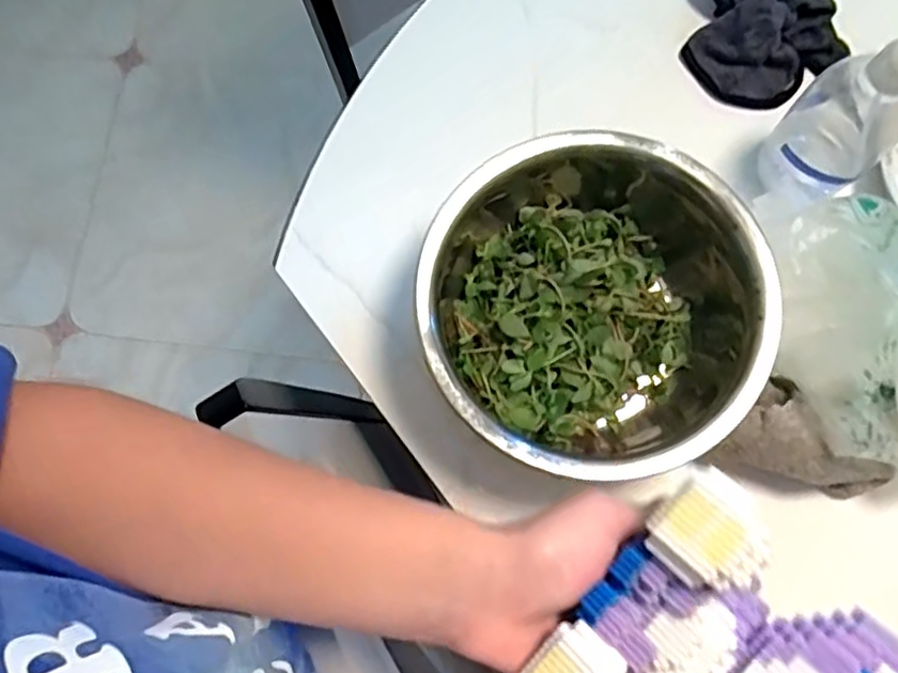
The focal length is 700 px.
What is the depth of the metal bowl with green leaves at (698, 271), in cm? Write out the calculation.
Edge pixels: (415, 307), (783, 307)
Real size ≈ 28.6 cm
Size in the image = 783 − 415 = 368 px
Depth = focal length × real size ÷ size in the image = 700 × 28.6 ÷ 368 = 54.4 cm
